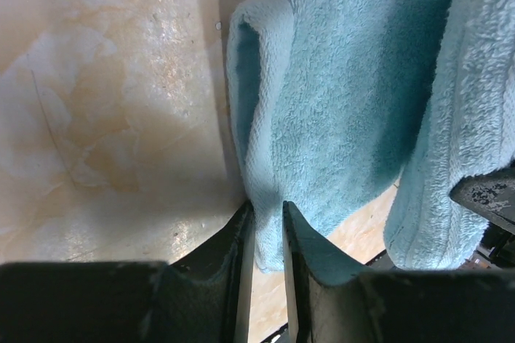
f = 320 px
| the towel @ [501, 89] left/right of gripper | Right. |
